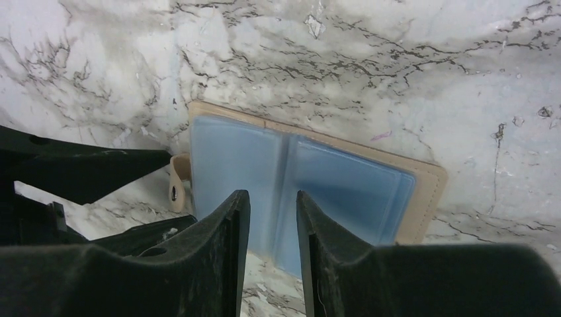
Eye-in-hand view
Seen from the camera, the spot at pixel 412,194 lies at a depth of 15.0 cm.
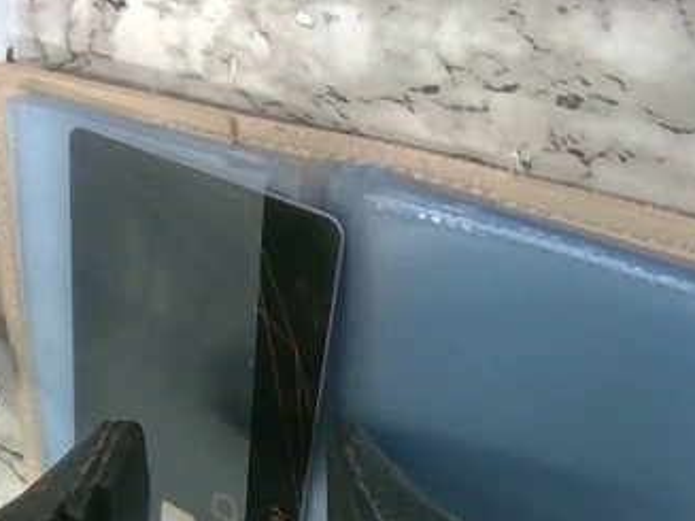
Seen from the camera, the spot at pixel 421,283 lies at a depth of 13.5 cm.
